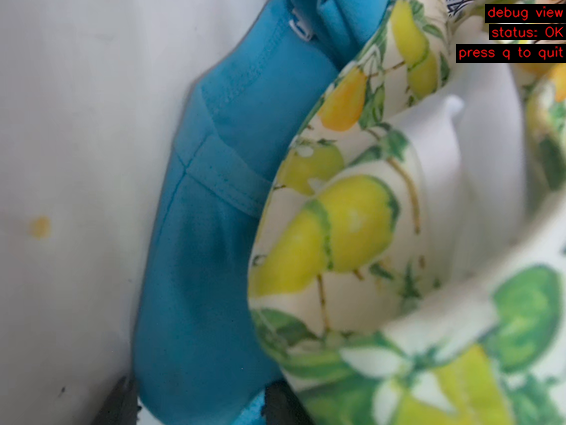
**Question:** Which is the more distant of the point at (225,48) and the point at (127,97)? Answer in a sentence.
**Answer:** I'd go with the point at (225,48).

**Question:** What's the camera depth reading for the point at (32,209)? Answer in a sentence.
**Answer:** I'd estimate 0.061 m.

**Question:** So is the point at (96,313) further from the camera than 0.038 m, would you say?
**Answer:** yes

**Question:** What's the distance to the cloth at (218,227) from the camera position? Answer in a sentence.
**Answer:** The camera is 0.102 m from the cloth at (218,227).

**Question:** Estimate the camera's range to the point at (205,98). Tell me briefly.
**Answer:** Close to 0.106 m.

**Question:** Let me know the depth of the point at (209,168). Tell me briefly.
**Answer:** Depth: 0.102 m.

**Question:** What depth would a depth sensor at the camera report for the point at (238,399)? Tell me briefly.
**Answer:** Roughly 0.089 m from the viewpoint.

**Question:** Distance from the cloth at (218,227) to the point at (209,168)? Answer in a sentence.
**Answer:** It's about 0.017 m.

